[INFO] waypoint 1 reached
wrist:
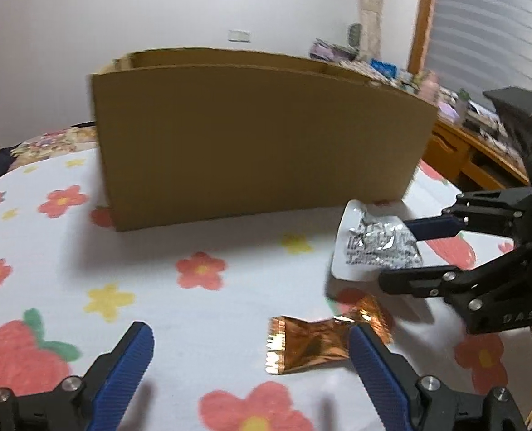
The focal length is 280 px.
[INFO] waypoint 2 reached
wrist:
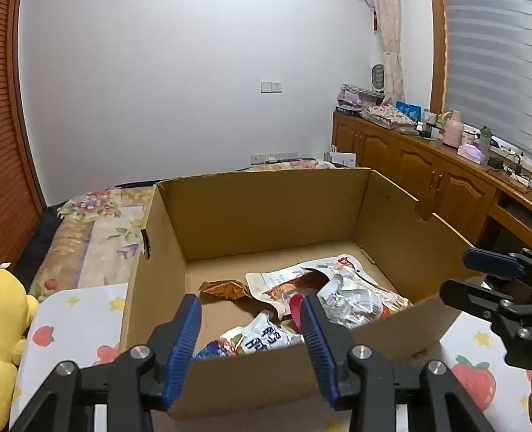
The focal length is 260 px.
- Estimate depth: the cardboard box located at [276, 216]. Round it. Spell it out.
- thirty-six centimetres
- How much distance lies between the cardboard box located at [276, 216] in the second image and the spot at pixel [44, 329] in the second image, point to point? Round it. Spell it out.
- thirty-five centimetres
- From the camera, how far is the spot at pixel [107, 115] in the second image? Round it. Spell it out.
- one hundred fifty-five centimetres
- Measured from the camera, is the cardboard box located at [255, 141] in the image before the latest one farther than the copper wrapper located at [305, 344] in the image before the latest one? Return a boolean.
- true
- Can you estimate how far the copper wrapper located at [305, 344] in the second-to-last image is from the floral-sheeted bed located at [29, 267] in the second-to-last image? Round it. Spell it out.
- twenty centimetres
